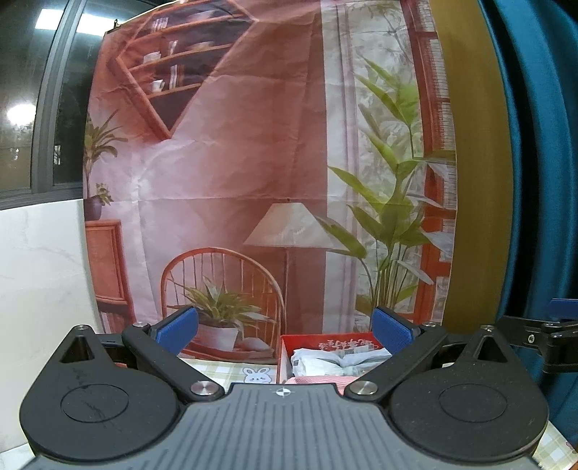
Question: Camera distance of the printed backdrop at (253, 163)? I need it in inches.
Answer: Depth: 29.6 in.

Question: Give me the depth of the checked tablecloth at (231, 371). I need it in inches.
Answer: That's 26.4 in.

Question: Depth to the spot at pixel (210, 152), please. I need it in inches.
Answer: About 30.1 in.

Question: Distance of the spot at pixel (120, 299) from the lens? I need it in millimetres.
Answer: 854 mm.

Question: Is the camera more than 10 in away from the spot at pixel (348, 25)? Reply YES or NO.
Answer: YES

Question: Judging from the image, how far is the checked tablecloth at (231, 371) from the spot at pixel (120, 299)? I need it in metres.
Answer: Somewhere around 0.523 m.

